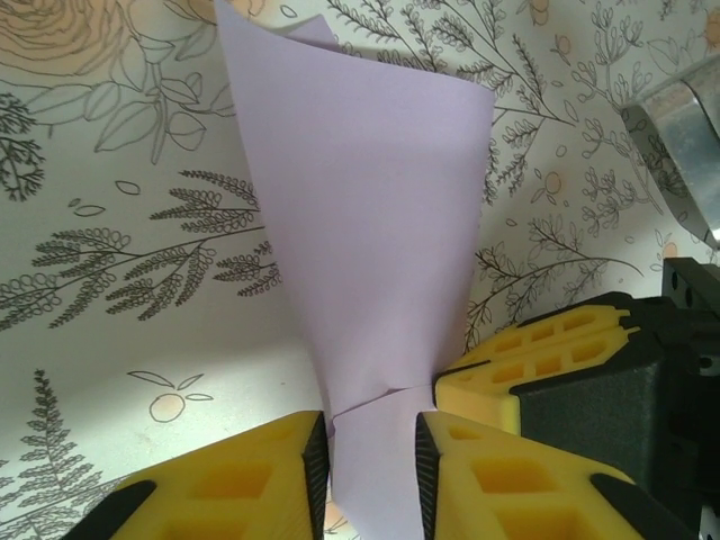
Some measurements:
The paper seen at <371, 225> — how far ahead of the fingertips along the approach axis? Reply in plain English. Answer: Looking down the gripper's axis, the fingertips are behind the paper seen at <371, 225> by 5.9 centimetres.
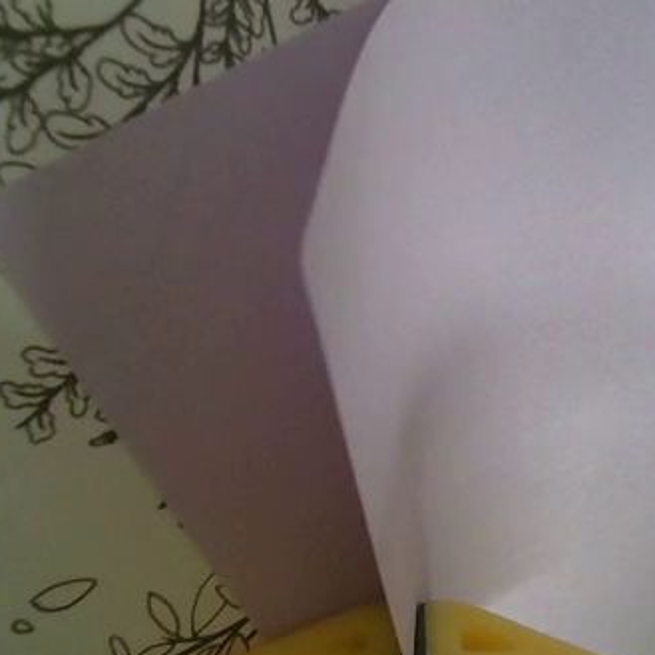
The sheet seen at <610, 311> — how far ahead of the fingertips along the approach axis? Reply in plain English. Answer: Looking down the gripper's axis, the fingertips are behind the sheet seen at <610, 311> by 2.1 centimetres.
